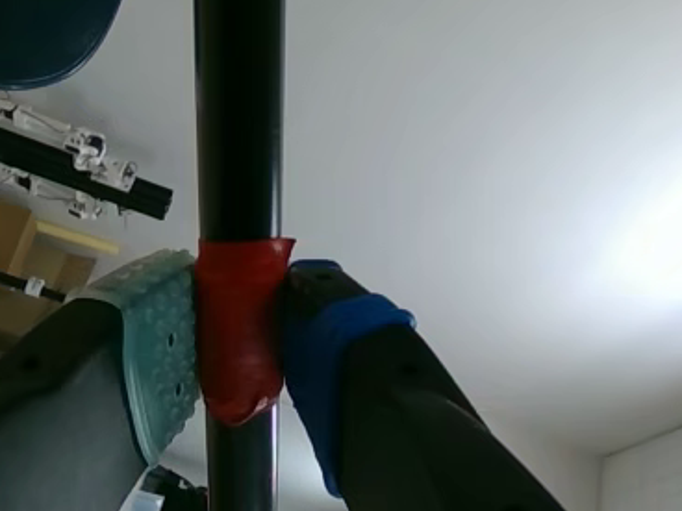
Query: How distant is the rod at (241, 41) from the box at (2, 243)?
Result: It comes to 7.6 ft.
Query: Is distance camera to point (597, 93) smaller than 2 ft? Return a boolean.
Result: False
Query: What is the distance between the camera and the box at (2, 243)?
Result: Looks like 7.2 ft.
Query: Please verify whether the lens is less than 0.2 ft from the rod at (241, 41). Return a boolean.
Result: False
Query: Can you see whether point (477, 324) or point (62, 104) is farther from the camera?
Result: Probably point (477, 324).
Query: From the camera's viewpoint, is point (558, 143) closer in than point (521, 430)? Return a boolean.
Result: True
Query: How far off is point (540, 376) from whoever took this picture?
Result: Around 8.2 ft.
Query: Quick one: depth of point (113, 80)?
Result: That's 5.6 ft.
